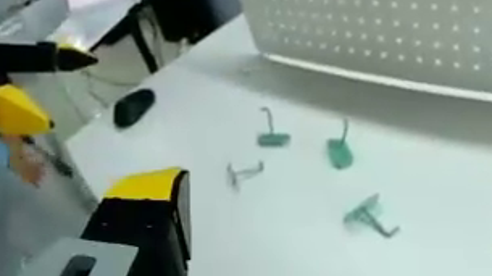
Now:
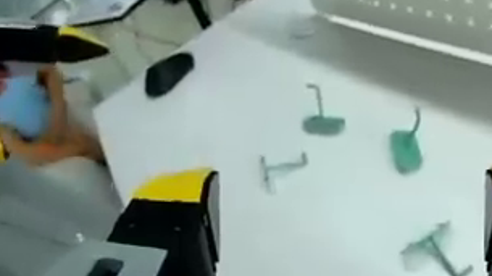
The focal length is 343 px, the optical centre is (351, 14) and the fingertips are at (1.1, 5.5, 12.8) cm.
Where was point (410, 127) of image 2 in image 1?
[341, 134]
